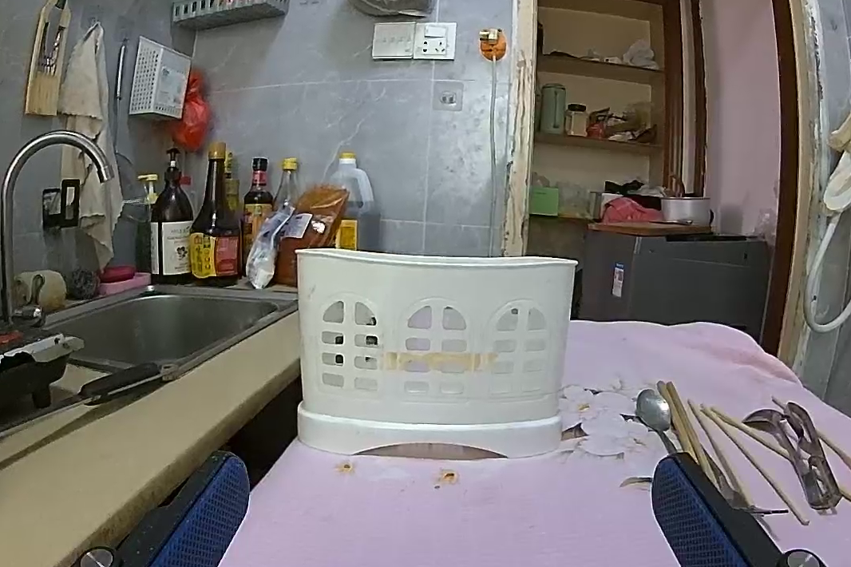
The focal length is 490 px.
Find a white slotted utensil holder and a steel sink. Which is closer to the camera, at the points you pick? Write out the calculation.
White slotted utensil holder: pixel (436, 346), depth ≈ 29.9 cm
Steel sink: pixel (164, 330), depth ≈ 76.3 cm
Compare the depths: 29.9 < 76.3
Closer: white slotted utensil holder
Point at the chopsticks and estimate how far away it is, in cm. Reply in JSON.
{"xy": [755, 457], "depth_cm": 30.6}
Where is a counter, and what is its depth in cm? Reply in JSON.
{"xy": [69, 481], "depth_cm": 21.5}
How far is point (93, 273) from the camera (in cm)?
68.7
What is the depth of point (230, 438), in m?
0.339
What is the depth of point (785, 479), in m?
0.270
